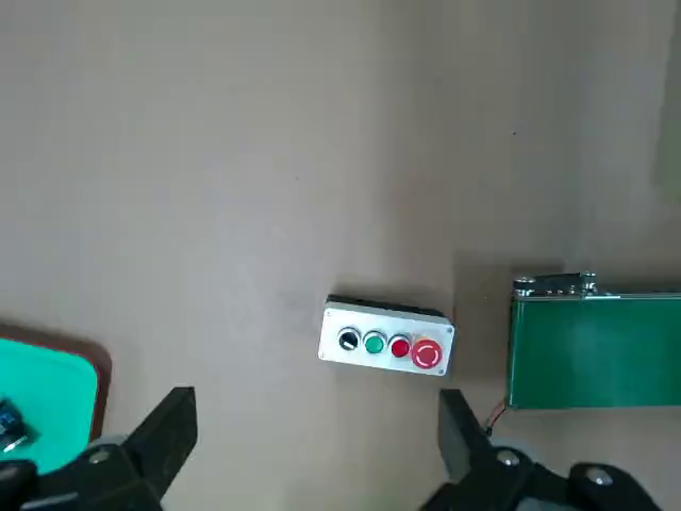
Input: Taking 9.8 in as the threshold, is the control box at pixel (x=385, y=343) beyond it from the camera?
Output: yes
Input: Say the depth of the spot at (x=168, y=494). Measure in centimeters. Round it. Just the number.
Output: 65
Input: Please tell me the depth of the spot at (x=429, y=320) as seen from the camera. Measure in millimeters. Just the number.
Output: 537
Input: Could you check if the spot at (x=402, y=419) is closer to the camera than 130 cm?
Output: yes
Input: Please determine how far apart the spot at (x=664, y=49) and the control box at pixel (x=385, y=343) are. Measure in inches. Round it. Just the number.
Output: 21
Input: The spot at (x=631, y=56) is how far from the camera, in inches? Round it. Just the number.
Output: 21
